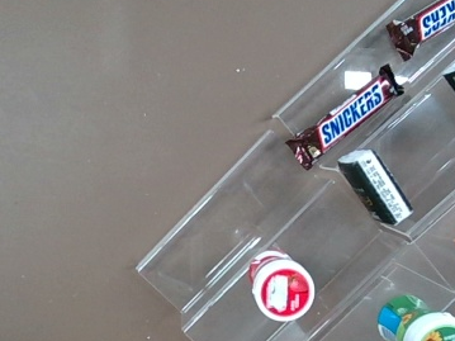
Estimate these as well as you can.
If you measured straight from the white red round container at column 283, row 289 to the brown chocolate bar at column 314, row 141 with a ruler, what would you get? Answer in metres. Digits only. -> 0.173
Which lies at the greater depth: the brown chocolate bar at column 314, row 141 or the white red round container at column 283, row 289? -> brown chocolate bar
